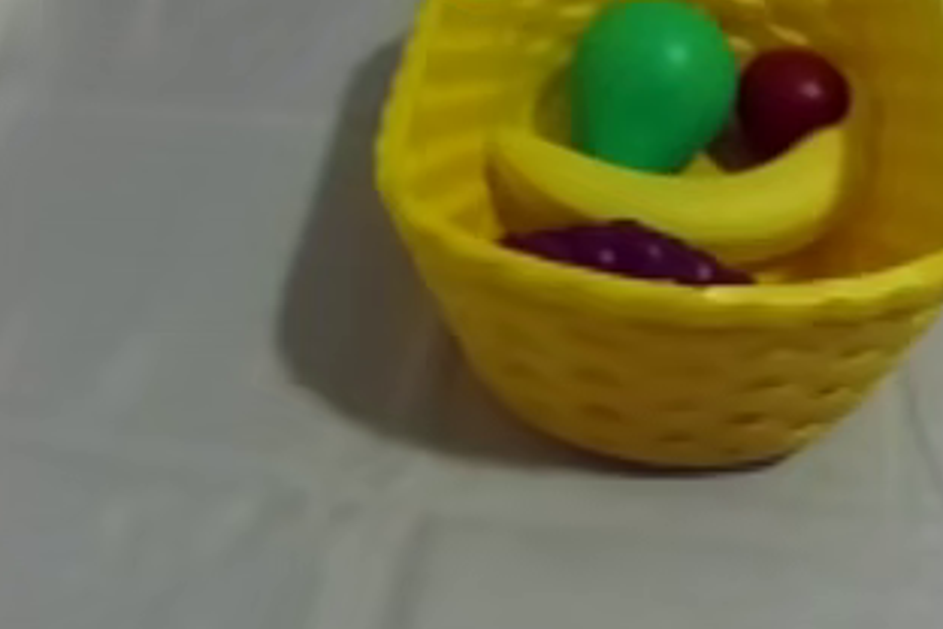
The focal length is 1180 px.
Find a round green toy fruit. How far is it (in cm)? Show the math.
Pixel: (654, 58)
Edges: (572, 84), (735, 84)
Size in pixels = 735 - 572 = 163 px
Actual size: about 6.5 cm
Distance = focal length * actual size / size in pixels = 1180 * 6.5 / 163 = 47.1 cm
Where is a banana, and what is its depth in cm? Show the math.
Pixel: (754, 213)
Edges: (503, 198), (848, 192)
Size in pixels = sqrt((848 - 503)^2 + (198 - 192)^2) = 345 px
Actual size: about 13.2 cm
Distance = focal length * actual size / size in pixels = 1180 * 13.2 / 345 = 45.1 cm
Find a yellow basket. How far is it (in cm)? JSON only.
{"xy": [681, 376], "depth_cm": 33.9}
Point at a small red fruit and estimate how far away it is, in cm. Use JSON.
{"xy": [796, 86], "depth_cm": 45.1}
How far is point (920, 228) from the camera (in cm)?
36.2
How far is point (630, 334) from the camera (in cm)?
32.6
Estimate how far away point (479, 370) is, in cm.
39.3
